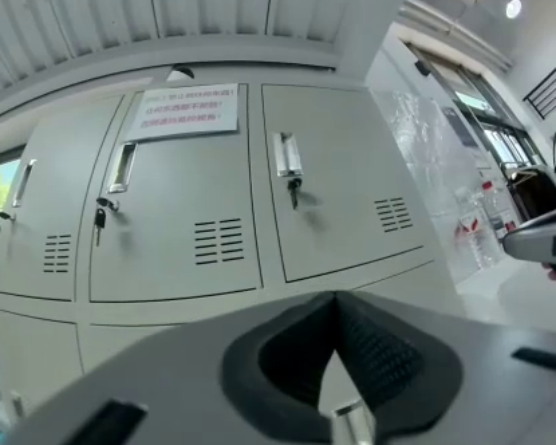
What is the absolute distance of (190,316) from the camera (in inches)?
10.16

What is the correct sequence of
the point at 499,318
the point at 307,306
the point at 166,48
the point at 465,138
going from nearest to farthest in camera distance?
the point at 307,306, the point at 499,318, the point at 166,48, the point at 465,138

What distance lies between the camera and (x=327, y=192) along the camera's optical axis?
1.065ft

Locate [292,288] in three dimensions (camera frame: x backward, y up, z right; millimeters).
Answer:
(-274, -90, 18)

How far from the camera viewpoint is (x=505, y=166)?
96.3 centimetres

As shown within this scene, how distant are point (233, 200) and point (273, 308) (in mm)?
237

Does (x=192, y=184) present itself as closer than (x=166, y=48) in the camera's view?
Yes

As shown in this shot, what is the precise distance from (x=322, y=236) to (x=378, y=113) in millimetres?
348

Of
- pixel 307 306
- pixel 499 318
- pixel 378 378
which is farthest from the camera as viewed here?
pixel 499 318

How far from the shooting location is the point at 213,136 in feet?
1.142

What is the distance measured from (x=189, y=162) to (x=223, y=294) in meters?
0.211

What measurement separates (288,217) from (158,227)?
192 mm

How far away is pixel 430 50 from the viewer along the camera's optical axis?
2.196 m

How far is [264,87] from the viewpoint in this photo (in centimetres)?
39.9

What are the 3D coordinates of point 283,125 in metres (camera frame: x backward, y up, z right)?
(-0.367, 0.187, 0.004)

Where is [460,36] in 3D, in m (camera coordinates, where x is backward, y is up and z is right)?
(-1.872, 3.640, 3.358)

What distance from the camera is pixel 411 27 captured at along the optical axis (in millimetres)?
1931

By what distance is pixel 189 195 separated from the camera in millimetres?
311

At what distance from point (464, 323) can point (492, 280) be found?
401 millimetres

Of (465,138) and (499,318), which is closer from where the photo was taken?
(499,318)

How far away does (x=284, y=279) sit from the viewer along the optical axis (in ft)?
0.915

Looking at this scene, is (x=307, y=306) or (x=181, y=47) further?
(x=181, y=47)

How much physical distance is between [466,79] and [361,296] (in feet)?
16.128
